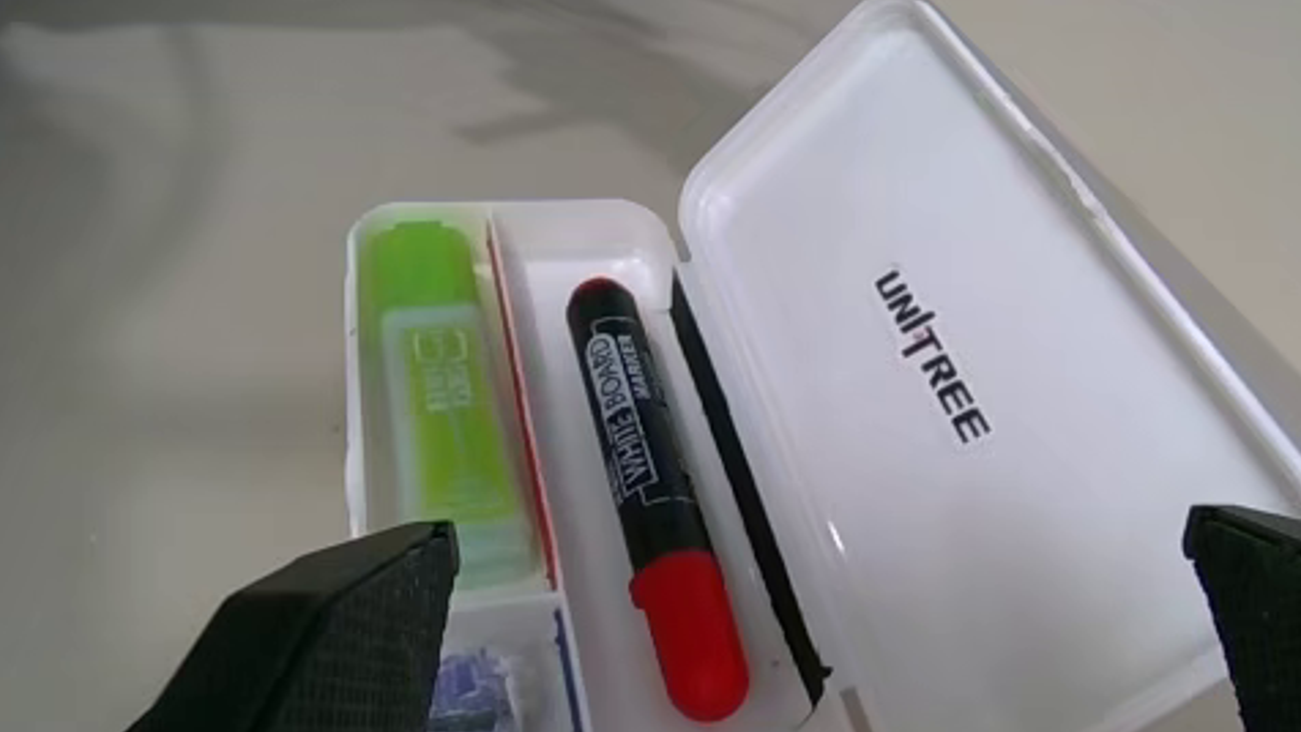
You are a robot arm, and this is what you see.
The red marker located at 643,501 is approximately 1.6 centimeters in width.
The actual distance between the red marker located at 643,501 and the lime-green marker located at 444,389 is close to 5.2 centimeters.
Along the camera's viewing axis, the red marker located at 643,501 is 23.8 centimeters out.
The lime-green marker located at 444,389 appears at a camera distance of 24.3 centimeters.
